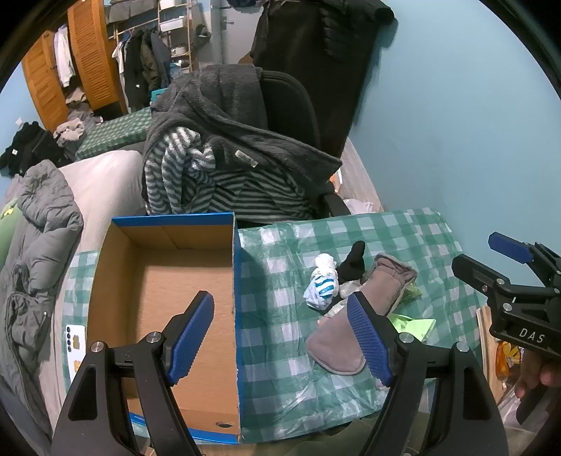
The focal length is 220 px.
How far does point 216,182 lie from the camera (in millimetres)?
552

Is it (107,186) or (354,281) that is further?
(107,186)

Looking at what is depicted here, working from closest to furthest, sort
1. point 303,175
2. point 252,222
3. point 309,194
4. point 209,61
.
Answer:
1. point 303,175
2. point 309,194
3. point 252,222
4. point 209,61

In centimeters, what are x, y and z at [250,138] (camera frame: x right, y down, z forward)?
(-6.8, -22.8, 46.2)

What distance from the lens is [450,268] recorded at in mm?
393

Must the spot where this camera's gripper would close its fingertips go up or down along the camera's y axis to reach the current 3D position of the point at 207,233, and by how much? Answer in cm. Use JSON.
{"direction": "up", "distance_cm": 3.9}

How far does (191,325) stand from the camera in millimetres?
83

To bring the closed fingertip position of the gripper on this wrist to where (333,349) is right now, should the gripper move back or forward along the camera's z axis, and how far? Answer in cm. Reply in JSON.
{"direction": "forward", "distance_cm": 14.6}

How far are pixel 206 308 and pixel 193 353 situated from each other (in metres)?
0.027

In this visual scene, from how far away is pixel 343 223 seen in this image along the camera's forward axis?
0.436 metres

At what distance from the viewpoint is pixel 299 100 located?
0.445 m

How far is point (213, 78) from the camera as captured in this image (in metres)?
0.389

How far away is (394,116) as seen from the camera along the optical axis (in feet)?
2.106

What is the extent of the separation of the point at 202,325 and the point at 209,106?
0.473 m

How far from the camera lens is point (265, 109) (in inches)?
18.47

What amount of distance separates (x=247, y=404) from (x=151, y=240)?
32.6 cm

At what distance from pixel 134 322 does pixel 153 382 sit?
355mm

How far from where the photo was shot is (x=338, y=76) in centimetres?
74.4

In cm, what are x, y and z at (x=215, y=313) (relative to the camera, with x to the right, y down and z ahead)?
(-10.6, 12.7, 33.0)

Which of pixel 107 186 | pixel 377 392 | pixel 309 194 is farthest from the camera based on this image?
pixel 107 186

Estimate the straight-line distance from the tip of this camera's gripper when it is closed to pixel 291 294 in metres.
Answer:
0.237

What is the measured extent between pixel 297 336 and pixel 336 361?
0.251 ft

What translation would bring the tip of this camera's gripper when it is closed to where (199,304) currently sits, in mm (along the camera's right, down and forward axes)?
(-39, -1, -33)

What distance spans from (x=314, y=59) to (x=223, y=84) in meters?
0.538

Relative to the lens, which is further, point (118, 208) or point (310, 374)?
point (118, 208)

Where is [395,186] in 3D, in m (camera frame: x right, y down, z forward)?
(0.449, -0.195, 0.733)

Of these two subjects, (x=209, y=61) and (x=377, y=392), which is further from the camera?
(x=209, y=61)
